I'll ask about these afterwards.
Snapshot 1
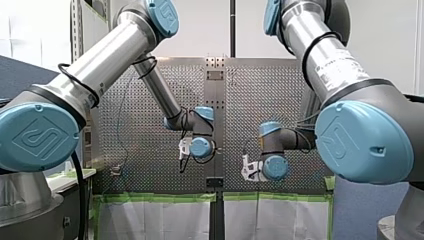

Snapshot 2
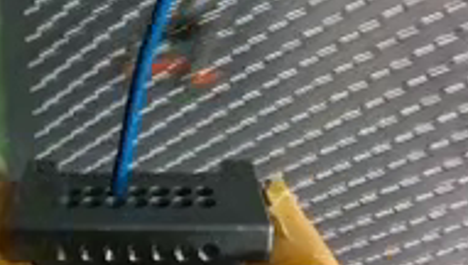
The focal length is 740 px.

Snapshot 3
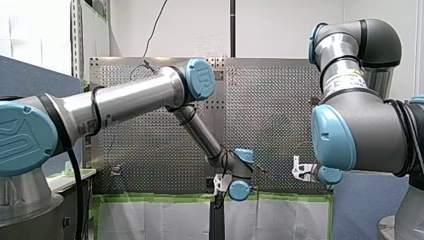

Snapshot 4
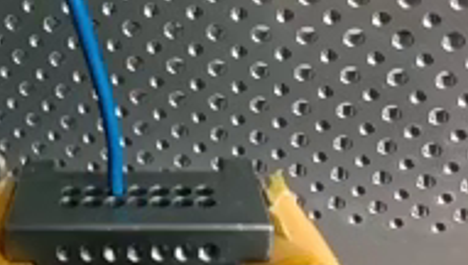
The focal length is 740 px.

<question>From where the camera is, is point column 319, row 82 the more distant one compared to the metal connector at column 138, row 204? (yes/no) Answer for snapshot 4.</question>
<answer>yes</answer>
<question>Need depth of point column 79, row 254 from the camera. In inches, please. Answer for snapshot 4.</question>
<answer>By my estimate, point column 79, row 254 is 4.5in from the camera.</answer>
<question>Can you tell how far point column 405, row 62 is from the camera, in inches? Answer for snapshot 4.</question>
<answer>Seen from the camera, point column 405, row 62 lies at a depth of 13.4in.</answer>
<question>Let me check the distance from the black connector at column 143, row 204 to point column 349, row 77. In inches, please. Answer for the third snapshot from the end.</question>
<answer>A straight line from the black connector at column 143, row 204 to point column 349, row 77 would be 13.4in long.</answer>
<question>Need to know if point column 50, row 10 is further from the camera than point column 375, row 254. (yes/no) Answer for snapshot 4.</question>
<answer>no</answer>
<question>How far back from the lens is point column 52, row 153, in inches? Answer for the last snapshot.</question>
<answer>The range from the camera to point column 52, row 153 is 15.8in.</answer>
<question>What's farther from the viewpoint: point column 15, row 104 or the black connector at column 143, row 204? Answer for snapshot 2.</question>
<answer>Measured from the camera, the farther of point column 15, row 104 and the black connector at column 143, row 204 is point column 15, row 104.</answer>
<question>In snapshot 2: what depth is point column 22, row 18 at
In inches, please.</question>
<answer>Point column 22, row 18 appears at a camera distance of 18.6in.</answer>
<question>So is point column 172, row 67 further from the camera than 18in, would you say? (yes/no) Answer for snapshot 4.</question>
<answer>no</answer>
